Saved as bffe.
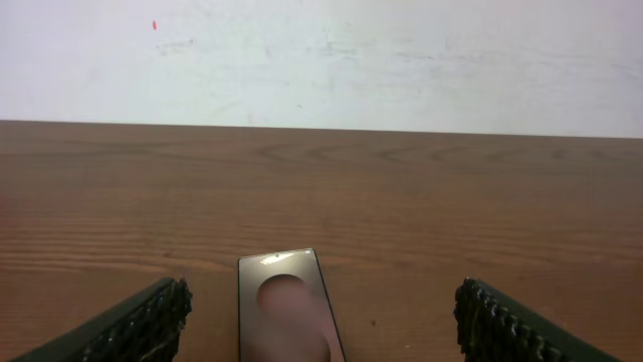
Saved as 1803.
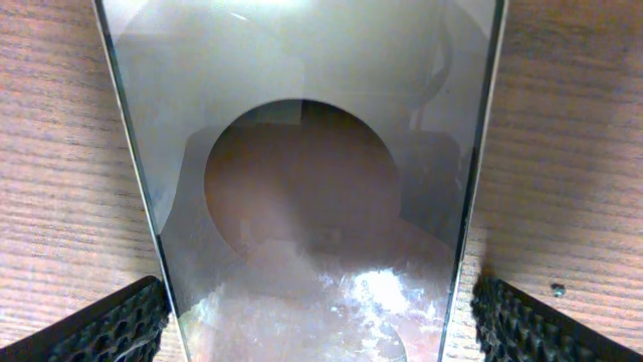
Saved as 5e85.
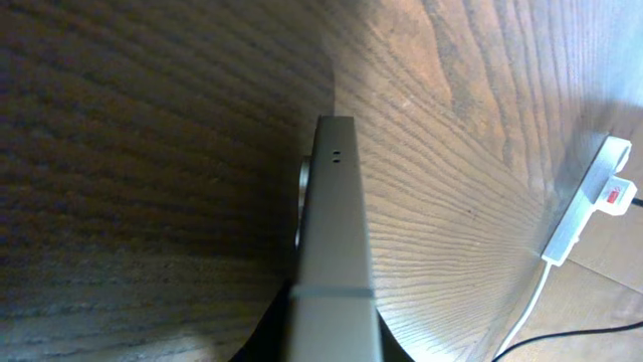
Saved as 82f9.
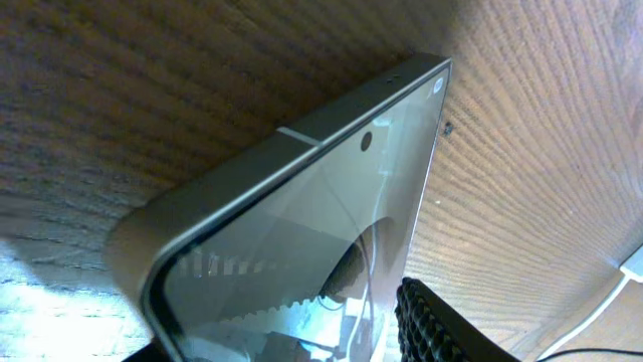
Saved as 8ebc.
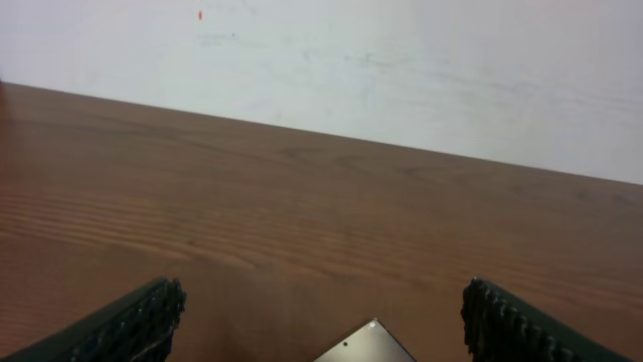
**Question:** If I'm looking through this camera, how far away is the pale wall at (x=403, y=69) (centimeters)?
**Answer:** Approx. 55.9 cm

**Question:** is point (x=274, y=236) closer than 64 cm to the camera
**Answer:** Yes

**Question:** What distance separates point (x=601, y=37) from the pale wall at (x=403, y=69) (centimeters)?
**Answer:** Approx. 32.8 cm

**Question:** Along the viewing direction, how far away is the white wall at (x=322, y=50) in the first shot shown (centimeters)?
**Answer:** Approx. 54.6 cm

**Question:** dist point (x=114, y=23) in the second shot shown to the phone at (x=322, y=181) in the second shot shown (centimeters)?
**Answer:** Approx. 5.6 cm

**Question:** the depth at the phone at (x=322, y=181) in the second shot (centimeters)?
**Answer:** Approx. 8.0 cm

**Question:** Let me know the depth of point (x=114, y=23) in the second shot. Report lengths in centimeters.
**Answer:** Approx. 6.7 cm

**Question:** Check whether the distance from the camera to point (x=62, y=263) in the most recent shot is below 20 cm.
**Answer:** No

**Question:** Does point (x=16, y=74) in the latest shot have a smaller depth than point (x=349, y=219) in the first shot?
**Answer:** No

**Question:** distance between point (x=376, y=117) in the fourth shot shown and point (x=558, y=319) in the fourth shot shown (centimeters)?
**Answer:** Approx. 54.8 cm

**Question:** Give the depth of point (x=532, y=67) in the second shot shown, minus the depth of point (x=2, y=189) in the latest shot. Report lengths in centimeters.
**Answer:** -27.2 cm

